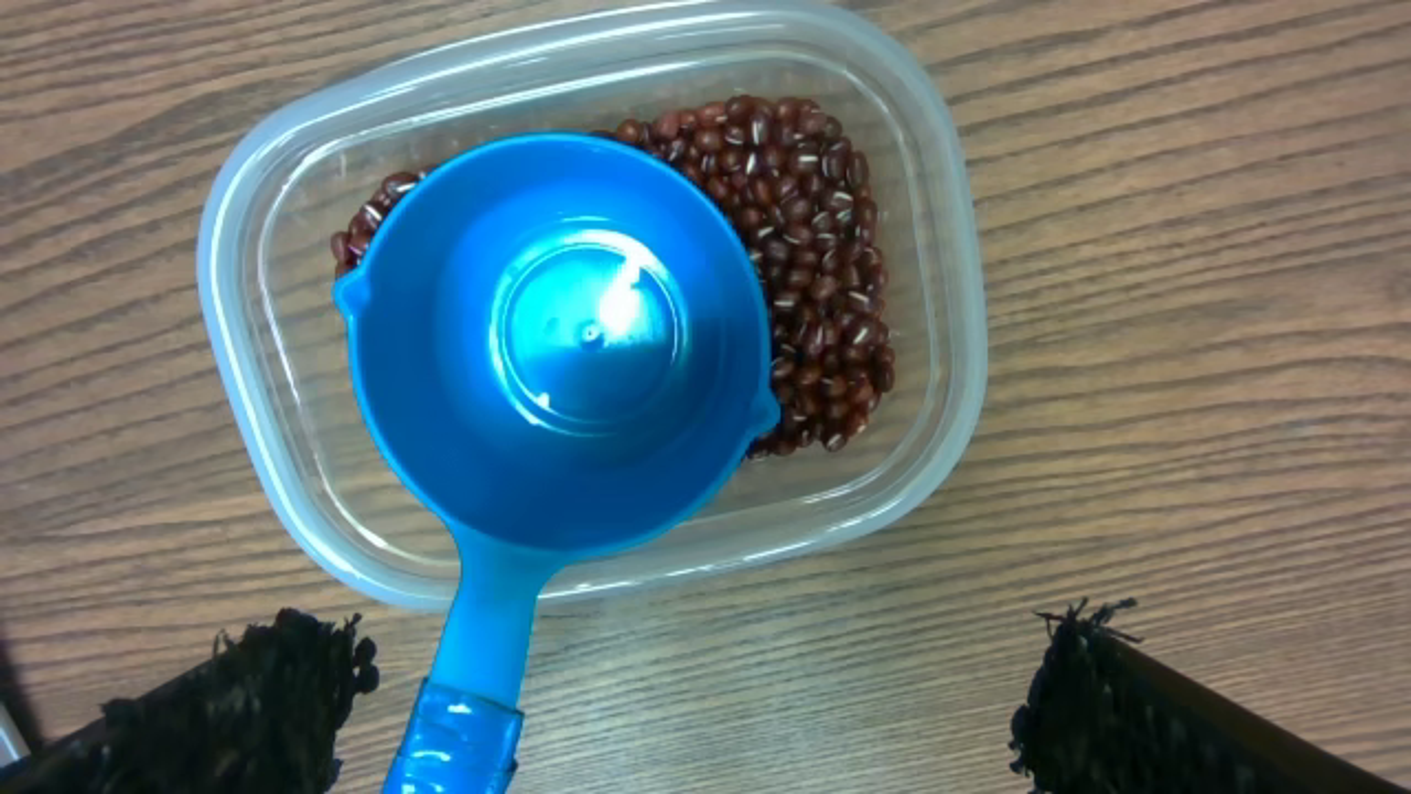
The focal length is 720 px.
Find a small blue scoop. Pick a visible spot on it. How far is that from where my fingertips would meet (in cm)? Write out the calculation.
Where the fingertips would meet: pixel (698, 655), depth ≈ 9.5 cm
Small blue scoop: pixel (552, 301), depth ≈ 18.1 cm
Ahead = object depth - fingertip depth = 18.1 - 9.5 = 8.6 cm
Right of the fingertips ≈ -3.7 cm
Down from the fingertips ≈ -5.8 cm
Total distance = sqrt(ahead^2 + right^2 + down^2) = sqrt(8.6^2 + (-3.7)^2 + (-5.8)^2) = 11.0 cm
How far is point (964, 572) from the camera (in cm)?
24.0
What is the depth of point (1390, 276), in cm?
22.1
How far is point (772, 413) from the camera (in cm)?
14.8
